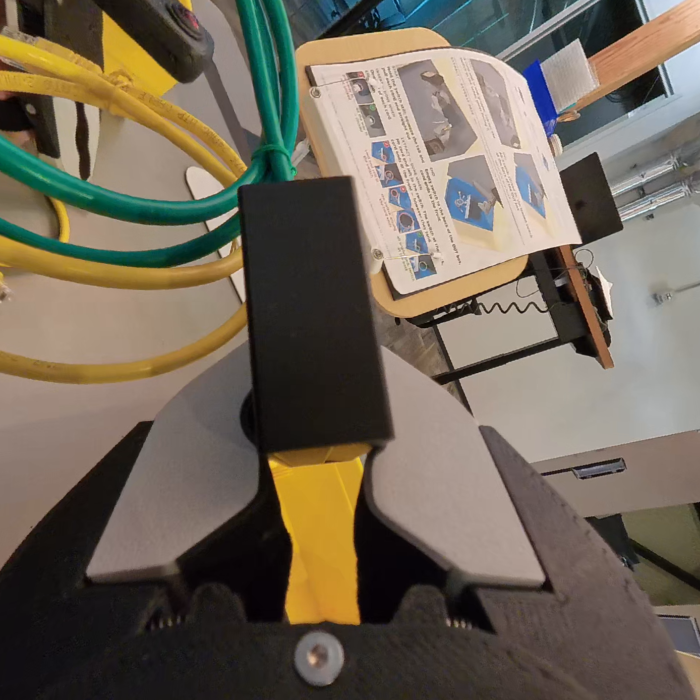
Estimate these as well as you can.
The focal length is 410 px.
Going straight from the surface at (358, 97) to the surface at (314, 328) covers 52.3 centimetres.
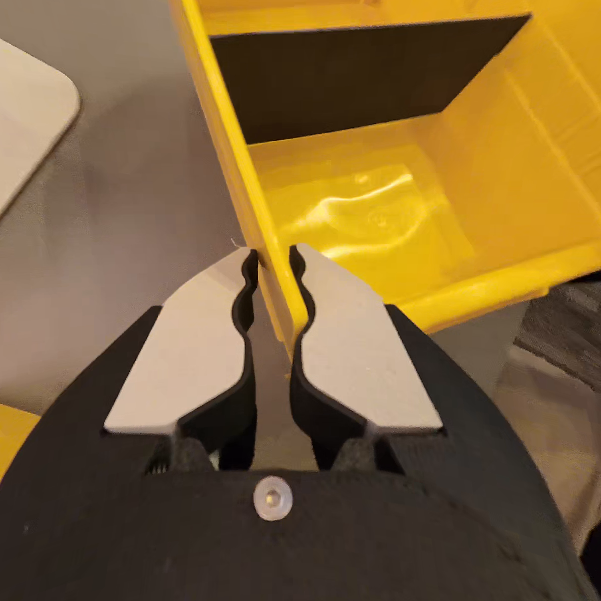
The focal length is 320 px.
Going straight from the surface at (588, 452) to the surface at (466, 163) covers 27.6 centimetres.
